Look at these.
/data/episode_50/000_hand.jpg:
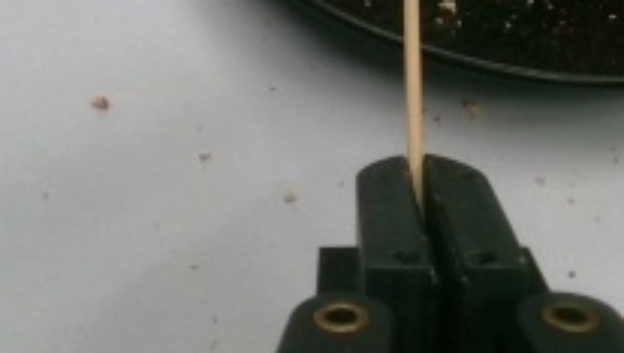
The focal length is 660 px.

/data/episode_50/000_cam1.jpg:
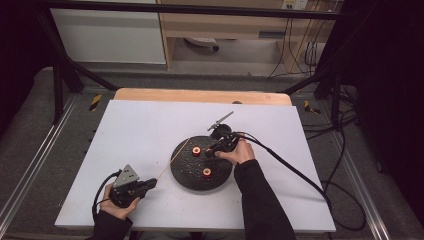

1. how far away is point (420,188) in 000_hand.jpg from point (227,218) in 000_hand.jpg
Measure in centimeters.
Roughly 6.4 cm in a straight line.
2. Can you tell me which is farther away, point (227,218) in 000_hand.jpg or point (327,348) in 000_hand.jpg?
The farther one is point (227,218) in 000_hand.jpg.
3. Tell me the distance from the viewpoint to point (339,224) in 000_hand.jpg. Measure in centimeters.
It's 15.3 cm away.
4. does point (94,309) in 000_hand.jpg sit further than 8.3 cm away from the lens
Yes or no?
yes
